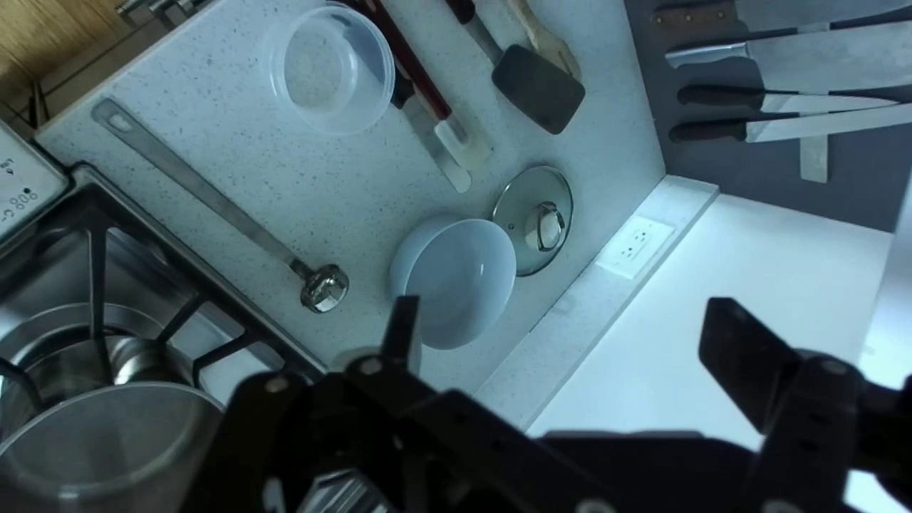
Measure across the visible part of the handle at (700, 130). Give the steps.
Actual size ≈ 12.6 cm
Edge pixels: (670, 131), (746, 130)
Size in the image = √((746 - 670)² + (131 - 130)²) = 76 px
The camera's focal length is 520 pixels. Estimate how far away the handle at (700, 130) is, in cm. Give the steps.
Depth = focal length · actual size / size in the image = 520 · 12.6 / 76 = 86.2 cm
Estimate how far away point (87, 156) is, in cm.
43.4
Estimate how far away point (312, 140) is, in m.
0.546
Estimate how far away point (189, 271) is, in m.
0.479
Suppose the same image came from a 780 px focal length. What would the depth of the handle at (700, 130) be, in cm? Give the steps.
Depth = focal length · actual size / size in the image = 780 · 12.6 / 76 = 129.3 cm
